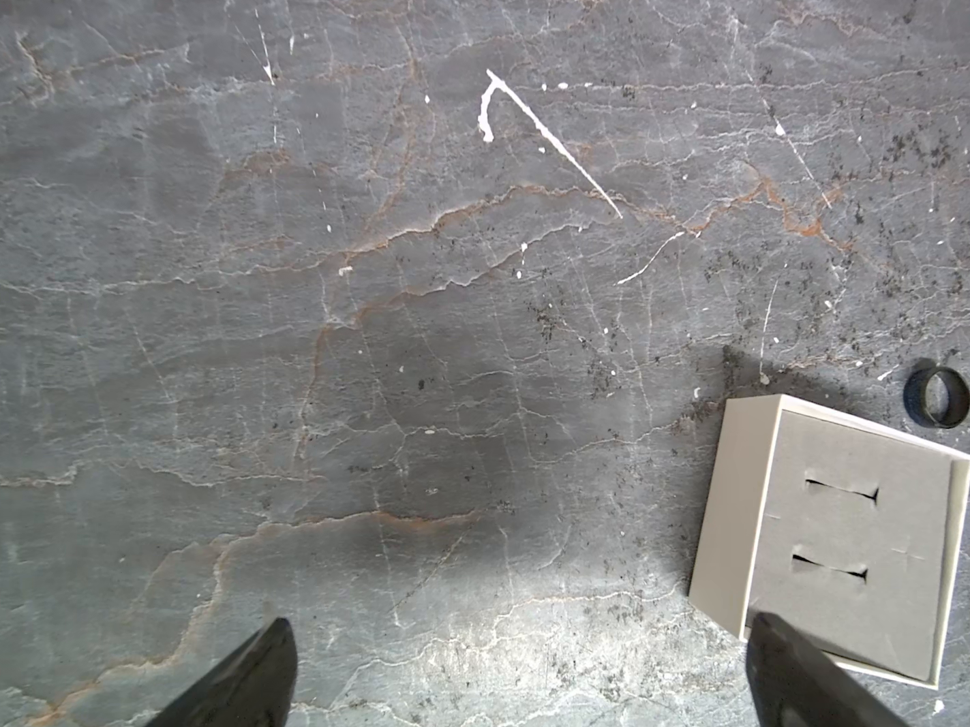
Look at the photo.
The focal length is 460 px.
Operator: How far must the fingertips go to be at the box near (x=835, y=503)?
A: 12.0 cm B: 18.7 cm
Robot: A
